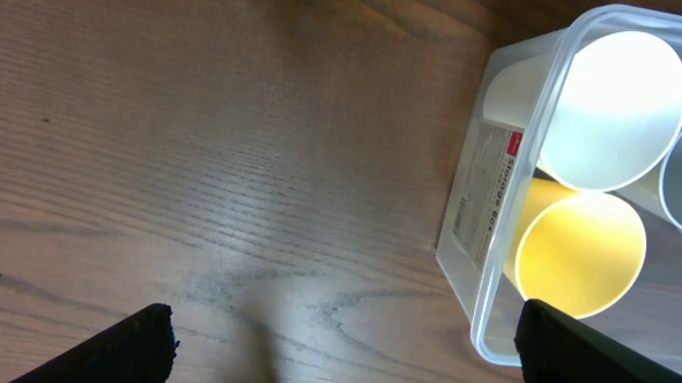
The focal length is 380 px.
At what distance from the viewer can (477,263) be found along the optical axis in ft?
0.678

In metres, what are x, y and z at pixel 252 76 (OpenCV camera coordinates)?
(-0.058, -0.075, 0.243)

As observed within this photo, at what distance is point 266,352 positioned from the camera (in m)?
0.307

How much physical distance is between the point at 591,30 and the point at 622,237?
120 millimetres

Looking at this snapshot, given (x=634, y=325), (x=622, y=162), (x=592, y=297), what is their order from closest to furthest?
(x=622, y=162)
(x=592, y=297)
(x=634, y=325)

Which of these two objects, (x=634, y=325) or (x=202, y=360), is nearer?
(x=202, y=360)

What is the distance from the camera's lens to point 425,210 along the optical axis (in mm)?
284

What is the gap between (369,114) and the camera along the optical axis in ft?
0.848

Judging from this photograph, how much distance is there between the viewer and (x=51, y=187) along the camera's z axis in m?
0.251

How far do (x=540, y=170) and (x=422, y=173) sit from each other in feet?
0.270

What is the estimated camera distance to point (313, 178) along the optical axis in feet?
0.879

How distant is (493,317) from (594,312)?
2.23 inches

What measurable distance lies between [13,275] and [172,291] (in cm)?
11.1

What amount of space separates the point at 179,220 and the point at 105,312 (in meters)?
0.096

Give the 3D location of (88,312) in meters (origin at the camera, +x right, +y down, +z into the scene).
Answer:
(-0.191, 0.091, 0.280)

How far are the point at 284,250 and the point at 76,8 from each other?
20.3cm

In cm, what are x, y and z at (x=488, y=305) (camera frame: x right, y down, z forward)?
(7.7, 6.0, 19.7)

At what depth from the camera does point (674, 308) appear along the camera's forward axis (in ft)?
1.102

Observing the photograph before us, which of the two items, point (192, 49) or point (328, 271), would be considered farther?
point (328, 271)

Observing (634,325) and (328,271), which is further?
(634,325)

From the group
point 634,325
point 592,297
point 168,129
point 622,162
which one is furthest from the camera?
point 634,325

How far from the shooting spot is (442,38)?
0.248 metres

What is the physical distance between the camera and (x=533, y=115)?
0.568 ft
